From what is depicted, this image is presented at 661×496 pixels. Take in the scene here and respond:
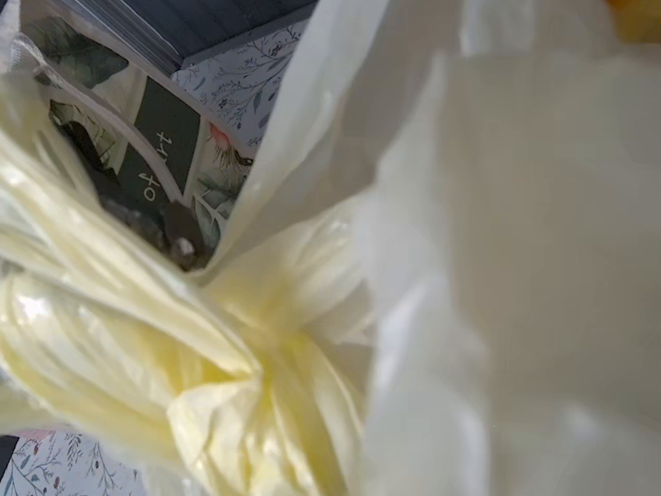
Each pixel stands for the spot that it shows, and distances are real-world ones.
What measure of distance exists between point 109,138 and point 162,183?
0.174 feet

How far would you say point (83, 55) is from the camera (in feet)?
1.038

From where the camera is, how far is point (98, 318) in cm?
6.4

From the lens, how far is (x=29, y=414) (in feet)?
0.261

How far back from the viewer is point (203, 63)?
0.640 metres

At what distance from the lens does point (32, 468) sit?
49.4 cm

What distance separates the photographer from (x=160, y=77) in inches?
14.47

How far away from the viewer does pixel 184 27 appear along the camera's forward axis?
0.669 meters

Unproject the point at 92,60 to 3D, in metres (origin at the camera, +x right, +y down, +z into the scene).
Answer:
(-0.188, -0.139, 0.322)

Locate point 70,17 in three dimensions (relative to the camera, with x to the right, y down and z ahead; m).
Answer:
(-0.200, -0.166, 0.311)

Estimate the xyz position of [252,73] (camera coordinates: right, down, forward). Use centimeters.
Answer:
(-10.2, -20.7, 54.8)

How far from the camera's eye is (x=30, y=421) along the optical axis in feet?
0.265

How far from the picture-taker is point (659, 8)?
0.243 m
